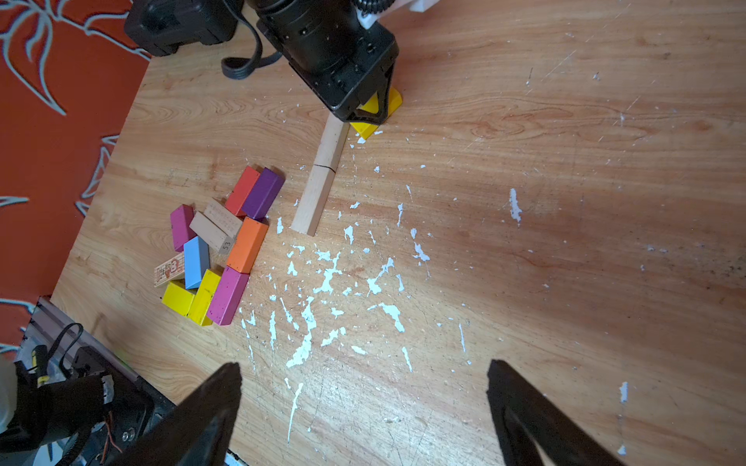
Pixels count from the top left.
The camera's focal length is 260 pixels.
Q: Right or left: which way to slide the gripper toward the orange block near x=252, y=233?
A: left
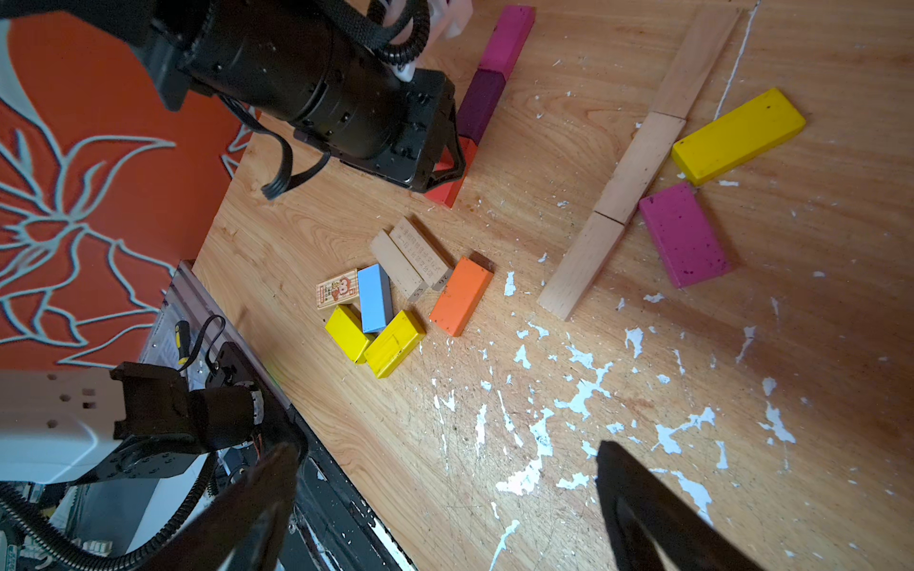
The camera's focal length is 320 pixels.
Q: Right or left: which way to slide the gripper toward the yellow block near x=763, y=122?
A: right
